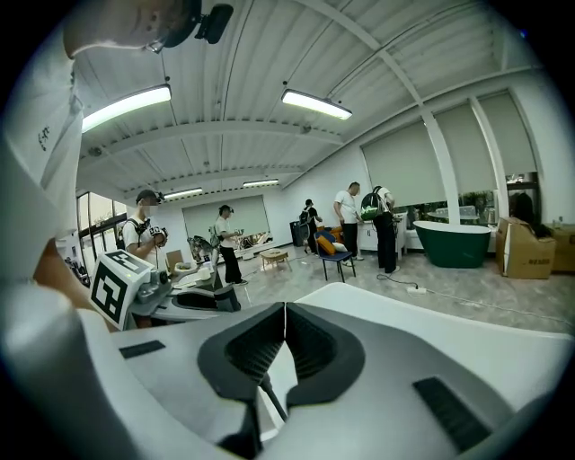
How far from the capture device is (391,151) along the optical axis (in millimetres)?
2157

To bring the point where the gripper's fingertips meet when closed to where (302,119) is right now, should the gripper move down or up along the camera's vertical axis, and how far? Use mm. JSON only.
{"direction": "up", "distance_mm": 2134}

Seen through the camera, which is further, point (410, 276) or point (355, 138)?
point (355, 138)

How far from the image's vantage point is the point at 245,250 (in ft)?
15.808

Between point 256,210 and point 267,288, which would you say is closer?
point 267,288

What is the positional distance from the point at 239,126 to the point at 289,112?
2.767 ft

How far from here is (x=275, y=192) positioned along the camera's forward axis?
16.195ft

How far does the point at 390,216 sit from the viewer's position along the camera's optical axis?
5.514 feet

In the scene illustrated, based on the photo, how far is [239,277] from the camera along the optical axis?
2608 mm

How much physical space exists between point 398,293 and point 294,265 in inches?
88.33

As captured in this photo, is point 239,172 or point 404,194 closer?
point 404,194

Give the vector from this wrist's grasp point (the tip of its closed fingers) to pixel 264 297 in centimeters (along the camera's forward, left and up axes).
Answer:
(189.0, 35.7, -91.2)

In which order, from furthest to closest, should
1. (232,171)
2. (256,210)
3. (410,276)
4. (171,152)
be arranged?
(256,210) → (232,171) → (171,152) → (410,276)

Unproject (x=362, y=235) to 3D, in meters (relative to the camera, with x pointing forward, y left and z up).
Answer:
(2.655, -1.554, -0.007)

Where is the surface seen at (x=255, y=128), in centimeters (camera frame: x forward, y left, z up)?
(183.3, 52.1, 172.4)

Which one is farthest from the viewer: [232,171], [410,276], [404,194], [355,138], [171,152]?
[232,171]

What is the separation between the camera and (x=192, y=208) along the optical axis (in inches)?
156.87

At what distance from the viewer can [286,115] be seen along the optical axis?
1.842 metres

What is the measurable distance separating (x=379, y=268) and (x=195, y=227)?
5102mm

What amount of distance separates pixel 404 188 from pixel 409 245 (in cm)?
114.3

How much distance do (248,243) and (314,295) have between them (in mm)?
4299

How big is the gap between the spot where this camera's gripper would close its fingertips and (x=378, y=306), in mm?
801

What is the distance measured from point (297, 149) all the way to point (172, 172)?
3106 millimetres

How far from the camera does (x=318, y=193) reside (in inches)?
163.09

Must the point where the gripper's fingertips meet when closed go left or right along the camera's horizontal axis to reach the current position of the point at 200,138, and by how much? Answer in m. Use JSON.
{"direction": "left", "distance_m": 1.493}

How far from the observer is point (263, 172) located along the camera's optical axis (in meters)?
3.747

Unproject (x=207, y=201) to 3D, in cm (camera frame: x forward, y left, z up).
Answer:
(416.7, 274.0, 114.4)
